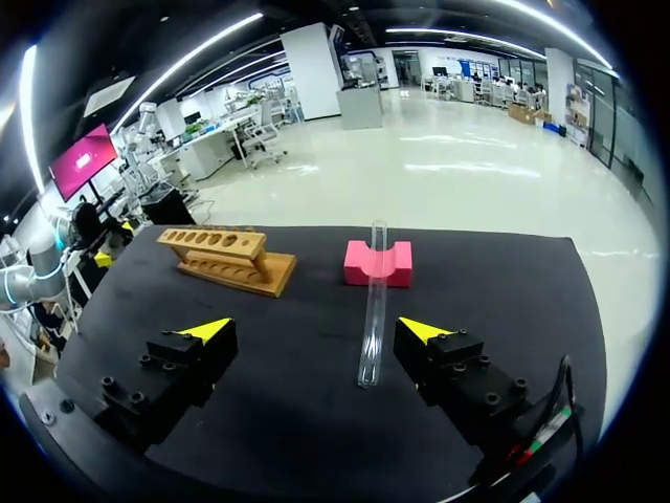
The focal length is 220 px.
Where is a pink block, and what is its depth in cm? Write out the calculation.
Position in the image: (359, 259)
Endpoints: (344, 262), (411, 264)
Size in the image = √((411 - 344)² + (264 - 262)²) = 67 px
Real size ≈ 7.7 cm
Depth = focal length · real size / size in the image = 220 · 7.7 / 67 = 25.3 cm
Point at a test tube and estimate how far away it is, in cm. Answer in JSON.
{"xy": [375, 311], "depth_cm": 23.4}
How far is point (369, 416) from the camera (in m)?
0.157
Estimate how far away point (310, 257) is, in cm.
32.8
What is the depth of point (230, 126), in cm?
279.2
